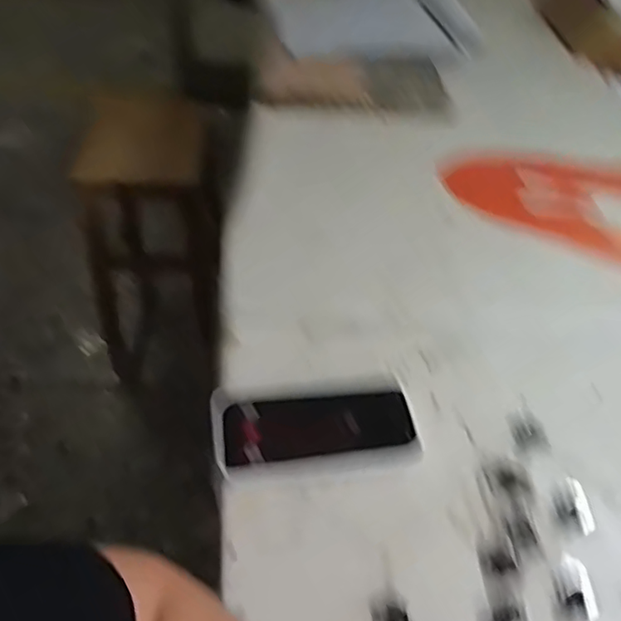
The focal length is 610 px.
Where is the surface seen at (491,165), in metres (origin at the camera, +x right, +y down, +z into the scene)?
(0.252, -0.202, 0.854)

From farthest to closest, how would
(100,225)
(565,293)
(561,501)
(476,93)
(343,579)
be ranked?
(100,225), (476,93), (565,293), (561,501), (343,579)

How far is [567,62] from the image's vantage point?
1.098 meters

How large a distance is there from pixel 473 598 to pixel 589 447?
17.6 cm

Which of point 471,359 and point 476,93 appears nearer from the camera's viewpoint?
point 471,359

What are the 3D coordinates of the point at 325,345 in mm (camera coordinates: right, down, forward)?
(14, 33, 573)

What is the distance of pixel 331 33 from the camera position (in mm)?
1107

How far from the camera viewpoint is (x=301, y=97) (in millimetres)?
911

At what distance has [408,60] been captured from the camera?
976mm

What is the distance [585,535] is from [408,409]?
165 mm

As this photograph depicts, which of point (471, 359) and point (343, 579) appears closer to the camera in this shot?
point (343, 579)

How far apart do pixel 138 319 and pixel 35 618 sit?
121.2cm

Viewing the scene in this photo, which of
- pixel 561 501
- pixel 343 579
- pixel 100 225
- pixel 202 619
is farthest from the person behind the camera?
pixel 100 225

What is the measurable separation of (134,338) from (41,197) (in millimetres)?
771

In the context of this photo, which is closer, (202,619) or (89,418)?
(202,619)

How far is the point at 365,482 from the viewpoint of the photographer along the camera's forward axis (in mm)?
477

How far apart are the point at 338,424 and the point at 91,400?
1049 millimetres

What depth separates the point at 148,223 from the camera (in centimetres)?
134.0

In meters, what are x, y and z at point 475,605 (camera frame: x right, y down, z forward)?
(0.115, 0.205, 0.425)

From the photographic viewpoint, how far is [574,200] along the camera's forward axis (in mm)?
765

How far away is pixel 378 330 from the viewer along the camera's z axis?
587 mm

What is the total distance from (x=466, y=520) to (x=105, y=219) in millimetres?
1098

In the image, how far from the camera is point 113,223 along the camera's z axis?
134.4 centimetres
